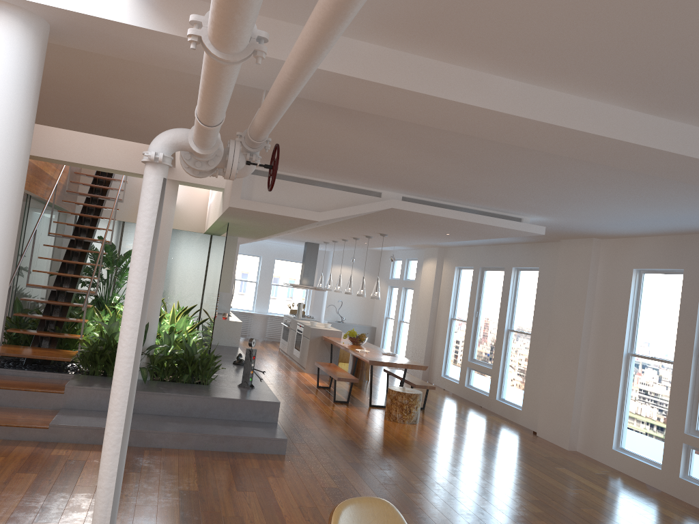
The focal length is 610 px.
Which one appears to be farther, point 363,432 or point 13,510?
point 363,432

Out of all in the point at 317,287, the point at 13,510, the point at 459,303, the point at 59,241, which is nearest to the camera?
the point at 13,510

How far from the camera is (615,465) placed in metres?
6.98

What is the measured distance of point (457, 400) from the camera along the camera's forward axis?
404 inches

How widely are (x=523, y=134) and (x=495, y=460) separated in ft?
14.5

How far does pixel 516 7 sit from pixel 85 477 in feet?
14.0

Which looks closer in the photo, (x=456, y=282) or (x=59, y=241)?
(x=59, y=241)

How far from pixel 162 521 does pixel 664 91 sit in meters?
3.83

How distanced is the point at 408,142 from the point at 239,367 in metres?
5.09

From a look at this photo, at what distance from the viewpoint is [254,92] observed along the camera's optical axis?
138 inches

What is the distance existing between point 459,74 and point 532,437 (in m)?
6.45

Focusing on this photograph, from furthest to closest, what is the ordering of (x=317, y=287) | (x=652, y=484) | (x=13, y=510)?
1. (x=317, y=287)
2. (x=652, y=484)
3. (x=13, y=510)

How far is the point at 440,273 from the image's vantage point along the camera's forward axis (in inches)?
483

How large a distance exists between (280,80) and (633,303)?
617 cm

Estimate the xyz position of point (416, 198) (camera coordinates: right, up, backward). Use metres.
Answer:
(0.70, 0.67, -6.38)

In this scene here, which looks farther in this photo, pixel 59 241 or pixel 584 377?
pixel 59 241

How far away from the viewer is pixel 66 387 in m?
5.79

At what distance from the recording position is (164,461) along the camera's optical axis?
5103 mm

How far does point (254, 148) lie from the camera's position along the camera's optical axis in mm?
3428

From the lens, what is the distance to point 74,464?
15.6 feet

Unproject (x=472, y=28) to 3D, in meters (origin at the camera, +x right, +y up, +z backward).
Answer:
(0.51, 0.97, -2.51)

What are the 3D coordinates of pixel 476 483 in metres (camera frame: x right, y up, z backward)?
(1.20, -2.08, -5.69)

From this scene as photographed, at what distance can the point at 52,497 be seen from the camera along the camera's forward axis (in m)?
4.06
